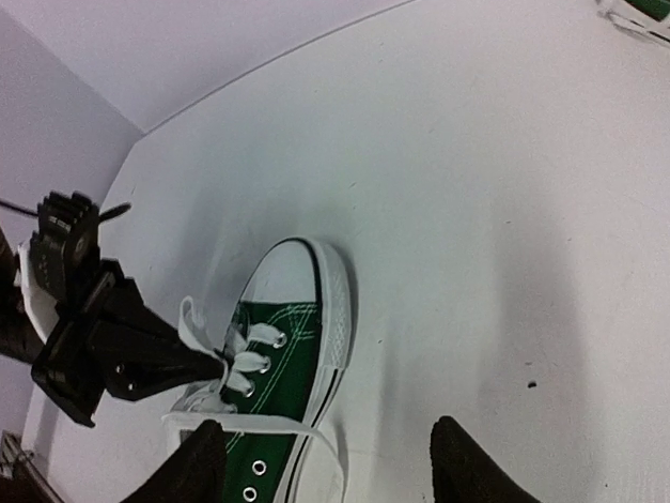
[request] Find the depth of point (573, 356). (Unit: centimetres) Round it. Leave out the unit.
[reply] 16
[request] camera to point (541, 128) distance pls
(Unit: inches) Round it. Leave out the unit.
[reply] 9
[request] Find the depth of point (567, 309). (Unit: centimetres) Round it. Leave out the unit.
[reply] 17
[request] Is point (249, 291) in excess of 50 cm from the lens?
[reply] No
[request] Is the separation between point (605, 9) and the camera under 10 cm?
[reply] No
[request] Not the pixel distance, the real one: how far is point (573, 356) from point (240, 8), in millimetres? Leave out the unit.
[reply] 660
